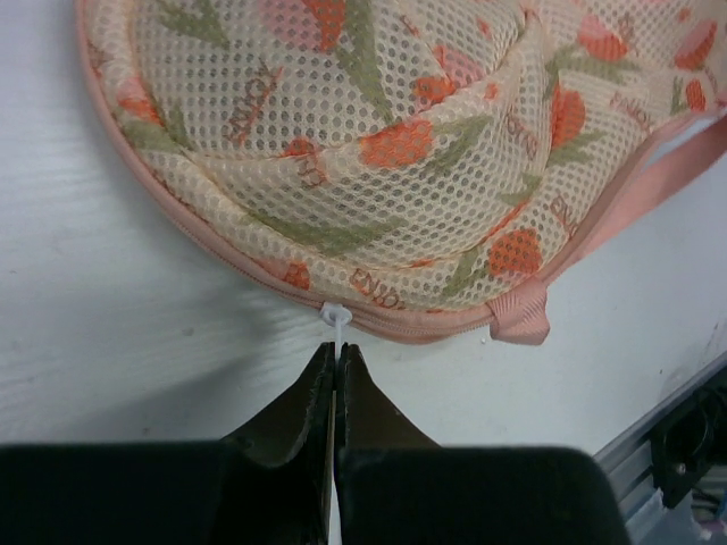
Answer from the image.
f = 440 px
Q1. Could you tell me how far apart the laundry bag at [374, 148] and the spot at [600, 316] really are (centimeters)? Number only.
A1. 25.0

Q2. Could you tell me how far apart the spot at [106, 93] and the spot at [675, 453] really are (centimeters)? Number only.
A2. 44.2

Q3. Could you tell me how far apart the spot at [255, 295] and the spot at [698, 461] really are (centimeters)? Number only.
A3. 41.1

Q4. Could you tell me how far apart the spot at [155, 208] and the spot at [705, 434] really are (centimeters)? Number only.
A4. 44.7

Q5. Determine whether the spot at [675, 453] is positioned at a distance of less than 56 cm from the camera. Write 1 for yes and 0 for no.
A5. 1

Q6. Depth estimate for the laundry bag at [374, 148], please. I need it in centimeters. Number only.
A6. 11.6

